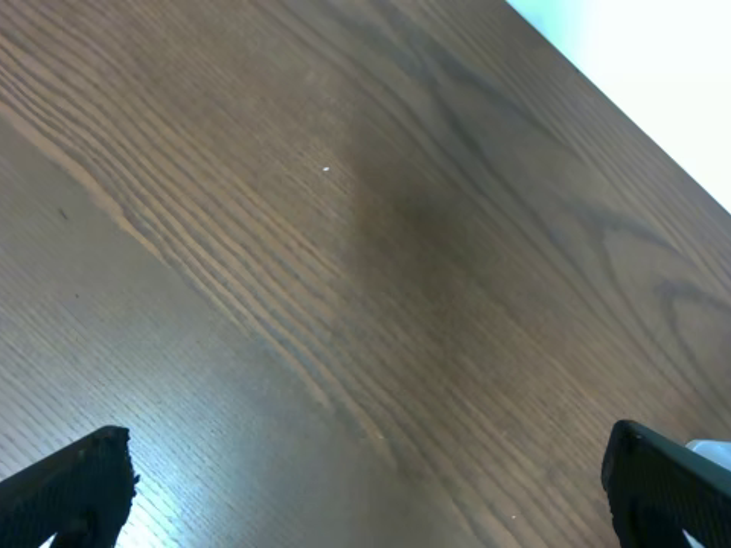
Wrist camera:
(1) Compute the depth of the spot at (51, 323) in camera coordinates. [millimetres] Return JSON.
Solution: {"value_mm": 320}
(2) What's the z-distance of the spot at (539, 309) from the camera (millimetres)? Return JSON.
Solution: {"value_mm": 397}
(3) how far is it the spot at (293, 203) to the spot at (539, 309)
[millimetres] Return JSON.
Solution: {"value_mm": 212}
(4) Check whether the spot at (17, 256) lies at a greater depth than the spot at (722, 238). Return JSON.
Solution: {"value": false}
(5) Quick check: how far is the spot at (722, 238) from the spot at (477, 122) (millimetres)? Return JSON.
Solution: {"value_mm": 249}
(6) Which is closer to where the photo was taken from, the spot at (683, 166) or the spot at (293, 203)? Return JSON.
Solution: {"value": "spot at (293, 203)"}
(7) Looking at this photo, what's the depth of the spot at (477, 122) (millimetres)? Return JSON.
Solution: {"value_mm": 410}
